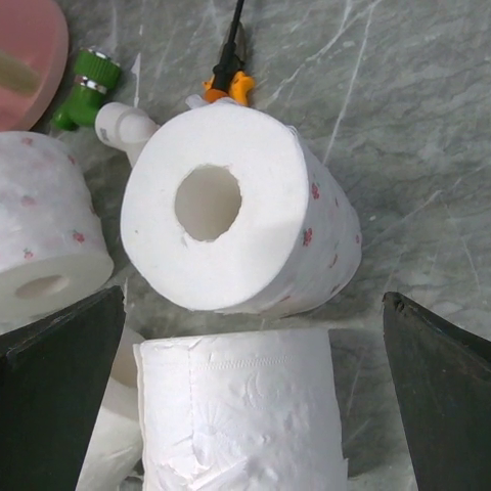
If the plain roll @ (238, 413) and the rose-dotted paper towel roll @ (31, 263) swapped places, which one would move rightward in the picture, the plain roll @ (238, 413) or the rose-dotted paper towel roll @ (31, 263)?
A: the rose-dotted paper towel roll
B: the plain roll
A
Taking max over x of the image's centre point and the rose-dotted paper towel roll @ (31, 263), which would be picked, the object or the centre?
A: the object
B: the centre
B
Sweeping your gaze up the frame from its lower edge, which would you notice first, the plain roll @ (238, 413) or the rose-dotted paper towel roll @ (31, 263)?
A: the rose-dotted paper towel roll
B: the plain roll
B
